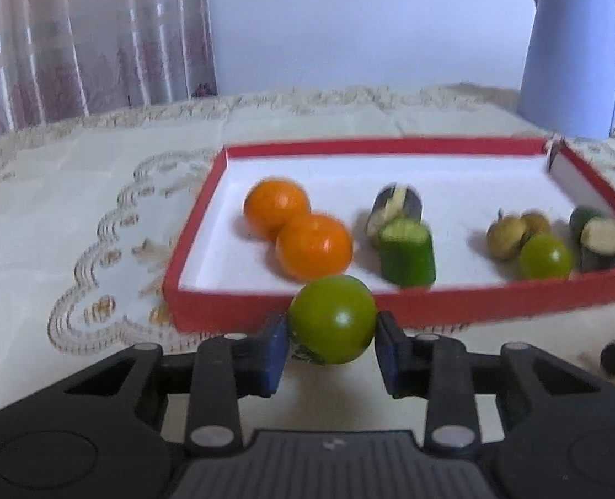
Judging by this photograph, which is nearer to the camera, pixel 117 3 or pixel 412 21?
pixel 117 3

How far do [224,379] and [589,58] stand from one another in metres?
0.568

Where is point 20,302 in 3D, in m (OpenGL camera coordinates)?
(-0.205, -0.041, -0.240)

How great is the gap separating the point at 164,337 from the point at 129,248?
102mm

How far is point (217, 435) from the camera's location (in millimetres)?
65

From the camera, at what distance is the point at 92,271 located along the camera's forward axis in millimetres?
268

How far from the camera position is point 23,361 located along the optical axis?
198 millimetres

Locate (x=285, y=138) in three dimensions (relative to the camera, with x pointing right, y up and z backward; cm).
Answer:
(-2.5, 12.5, -45.3)

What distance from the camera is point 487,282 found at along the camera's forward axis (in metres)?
0.242

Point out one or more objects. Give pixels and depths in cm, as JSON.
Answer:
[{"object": "red tray", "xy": [511, 297], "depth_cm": 19.8}, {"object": "round green fruit", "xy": [333, 319], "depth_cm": 14.0}]

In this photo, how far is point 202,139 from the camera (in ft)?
1.514

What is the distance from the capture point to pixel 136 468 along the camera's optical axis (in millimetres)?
53

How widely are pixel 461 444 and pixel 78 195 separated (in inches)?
16.03

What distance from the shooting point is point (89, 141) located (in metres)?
0.490

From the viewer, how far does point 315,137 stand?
45.4 centimetres

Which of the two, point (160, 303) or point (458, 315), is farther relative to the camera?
point (160, 303)

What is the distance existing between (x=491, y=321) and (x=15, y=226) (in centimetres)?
40.4

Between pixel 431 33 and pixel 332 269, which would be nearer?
pixel 332 269
